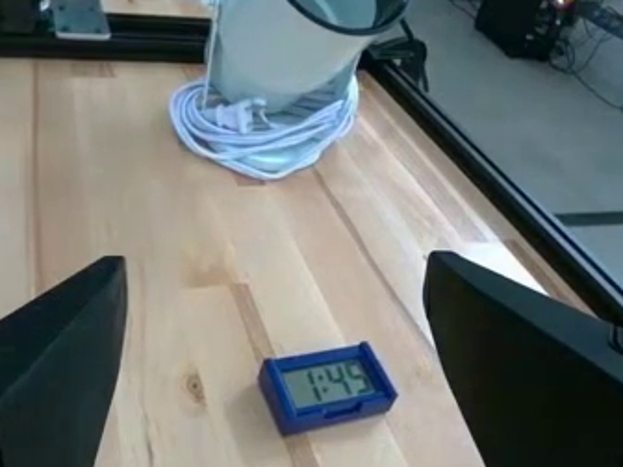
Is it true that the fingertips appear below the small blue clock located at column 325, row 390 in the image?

no

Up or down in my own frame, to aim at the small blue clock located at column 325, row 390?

down

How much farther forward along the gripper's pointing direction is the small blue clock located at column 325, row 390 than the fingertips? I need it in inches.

6 inches

